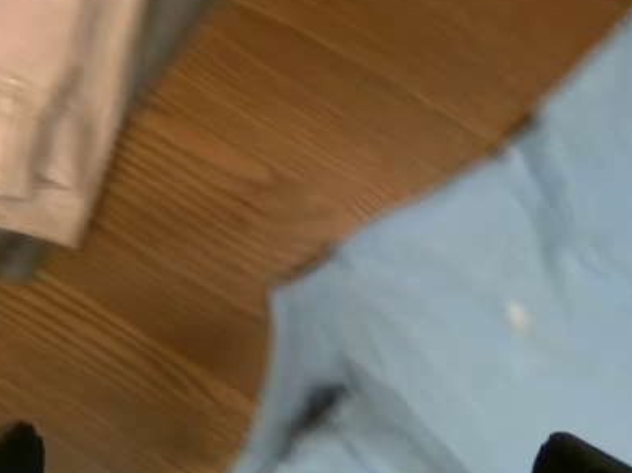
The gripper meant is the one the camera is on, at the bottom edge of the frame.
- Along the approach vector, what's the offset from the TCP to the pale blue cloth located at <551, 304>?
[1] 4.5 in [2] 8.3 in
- [2] 8.3 in
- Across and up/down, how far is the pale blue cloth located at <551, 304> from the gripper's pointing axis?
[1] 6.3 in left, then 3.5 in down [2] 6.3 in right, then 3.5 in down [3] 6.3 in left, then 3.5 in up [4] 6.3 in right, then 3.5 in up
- [2] 6.3 in right, then 3.5 in down
